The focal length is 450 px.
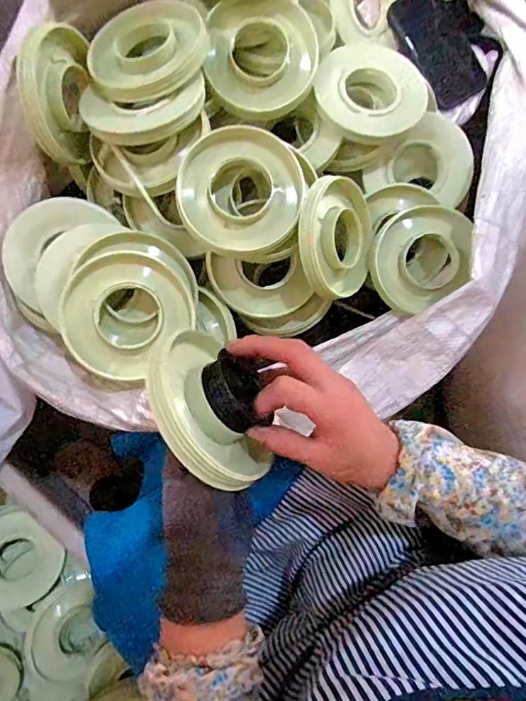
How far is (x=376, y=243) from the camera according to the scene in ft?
1.75

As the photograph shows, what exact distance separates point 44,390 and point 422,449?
36.9cm

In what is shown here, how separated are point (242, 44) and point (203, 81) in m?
0.08

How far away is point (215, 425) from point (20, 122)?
38.6 centimetres

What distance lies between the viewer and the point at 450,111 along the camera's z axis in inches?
24.01

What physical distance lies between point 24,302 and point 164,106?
258 millimetres

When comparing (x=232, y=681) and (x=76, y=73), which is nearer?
(x=232, y=681)

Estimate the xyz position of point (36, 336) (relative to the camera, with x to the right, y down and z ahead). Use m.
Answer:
(-0.254, -0.015, 0.502)

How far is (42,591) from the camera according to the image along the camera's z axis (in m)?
0.69

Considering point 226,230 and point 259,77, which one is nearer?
point 226,230

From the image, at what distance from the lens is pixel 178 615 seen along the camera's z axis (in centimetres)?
30.7

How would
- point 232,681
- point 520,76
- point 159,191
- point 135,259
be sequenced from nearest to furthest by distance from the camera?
point 232,681
point 135,259
point 159,191
point 520,76

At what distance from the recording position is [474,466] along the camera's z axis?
0.35 meters

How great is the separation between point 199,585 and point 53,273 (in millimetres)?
336

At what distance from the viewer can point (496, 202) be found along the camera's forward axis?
0.49 m

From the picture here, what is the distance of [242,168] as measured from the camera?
46.4 cm

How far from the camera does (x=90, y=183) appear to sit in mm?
540

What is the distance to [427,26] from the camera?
620 mm

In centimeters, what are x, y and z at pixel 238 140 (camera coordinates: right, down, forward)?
(-2.5, -21.5, 45.9)

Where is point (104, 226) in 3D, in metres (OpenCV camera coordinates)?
(-0.175, -0.137, 0.494)

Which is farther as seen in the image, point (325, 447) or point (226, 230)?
point (226, 230)

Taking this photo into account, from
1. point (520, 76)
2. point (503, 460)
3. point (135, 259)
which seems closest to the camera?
point (503, 460)

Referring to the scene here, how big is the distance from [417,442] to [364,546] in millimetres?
147
